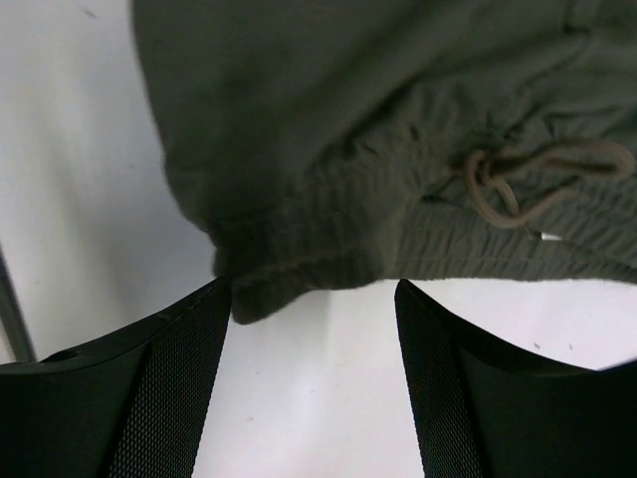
> How far does the elastic waistband located at (398, 240) lie from the point of view of this shot in inches? No need to be exact. Answer in JSON.
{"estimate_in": 8}
> How far does the point at (184, 362) lie from the point of view of this shot in inches? No need to be exact. Answer in JSON.
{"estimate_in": 4}
> How far does the point at (247, 247) lie from the point of view of this shot in inches? No need to be exact. Answer in JSON.
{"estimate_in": 7}
